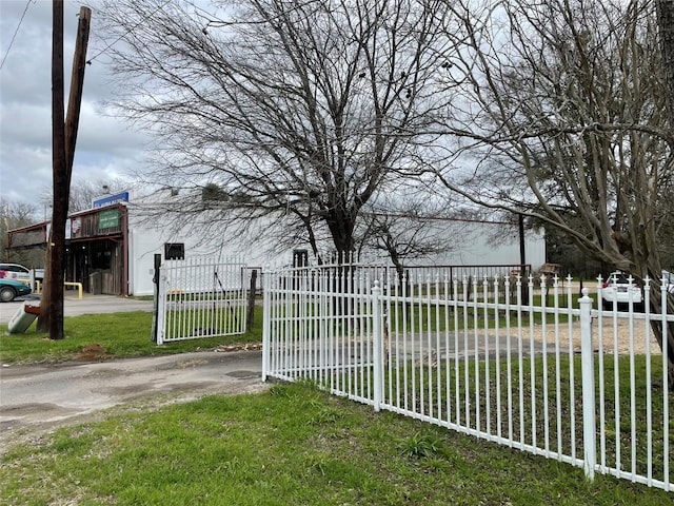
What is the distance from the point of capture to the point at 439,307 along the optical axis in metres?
4.99

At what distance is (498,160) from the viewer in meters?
8.86

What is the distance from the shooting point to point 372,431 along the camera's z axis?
15.3ft

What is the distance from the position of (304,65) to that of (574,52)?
5.55 meters

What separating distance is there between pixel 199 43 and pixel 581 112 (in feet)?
23.6

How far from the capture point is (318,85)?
1062 centimetres

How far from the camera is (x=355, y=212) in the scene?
36.9 feet

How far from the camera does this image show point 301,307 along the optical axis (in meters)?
6.30

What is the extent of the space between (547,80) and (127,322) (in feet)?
36.6

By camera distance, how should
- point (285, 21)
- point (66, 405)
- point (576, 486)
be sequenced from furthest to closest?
point (285, 21), point (66, 405), point (576, 486)

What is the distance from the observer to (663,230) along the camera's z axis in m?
8.67

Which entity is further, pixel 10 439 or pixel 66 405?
pixel 66 405

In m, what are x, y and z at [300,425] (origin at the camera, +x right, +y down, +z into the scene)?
(-0.34, 1.59, 4.83)

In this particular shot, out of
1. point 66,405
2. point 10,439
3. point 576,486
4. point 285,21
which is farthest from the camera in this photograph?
point 285,21

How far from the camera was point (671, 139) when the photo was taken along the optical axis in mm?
3193

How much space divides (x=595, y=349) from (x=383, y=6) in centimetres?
707

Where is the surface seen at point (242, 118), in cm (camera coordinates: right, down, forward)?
(-182, -259, 1009)

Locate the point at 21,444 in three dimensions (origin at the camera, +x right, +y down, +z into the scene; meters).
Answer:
(-2.74, 1.66, 4.54)

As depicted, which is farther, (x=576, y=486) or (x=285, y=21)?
(x=285, y=21)

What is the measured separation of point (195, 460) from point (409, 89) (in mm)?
5719

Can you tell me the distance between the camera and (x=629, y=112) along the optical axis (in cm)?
573

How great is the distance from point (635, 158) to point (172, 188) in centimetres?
896

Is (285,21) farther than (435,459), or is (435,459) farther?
(285,21)
